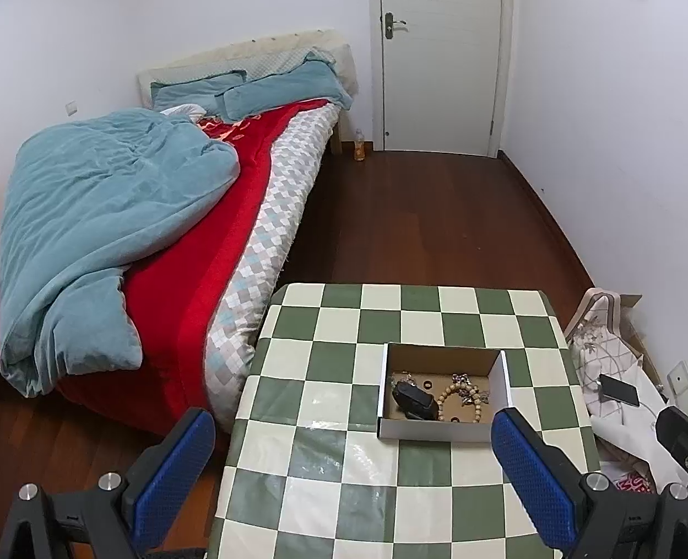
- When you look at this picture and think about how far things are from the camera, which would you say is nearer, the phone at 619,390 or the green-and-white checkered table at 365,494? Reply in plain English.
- Comparing how far the phone at 619,390 and the green-and-white checkered table at 365,494 are from the camera, the nearer is the green-and-white checkered table.
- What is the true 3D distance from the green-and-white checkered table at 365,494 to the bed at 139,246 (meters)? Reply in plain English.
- The direct distance between the green-and-white checkered table at 365,494 and the bed at 139,246 works out to 0.642 m.
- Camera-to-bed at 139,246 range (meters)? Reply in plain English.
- The bed at 139,246 sits 0.633 m from the camera.
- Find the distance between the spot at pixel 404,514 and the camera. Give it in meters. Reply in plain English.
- The picture puts the spot at pixel 404,514 at a depth of 0.347 m.
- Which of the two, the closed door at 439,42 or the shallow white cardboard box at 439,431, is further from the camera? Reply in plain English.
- Of the closed door at 439,42 and the shallow white cardboard box at 439,431, the more remote from the camera is the closed door.
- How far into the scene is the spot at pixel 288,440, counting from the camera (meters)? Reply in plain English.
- In camera coordinates, the spot at pixel 288,440 has a depth of 0.436 m.
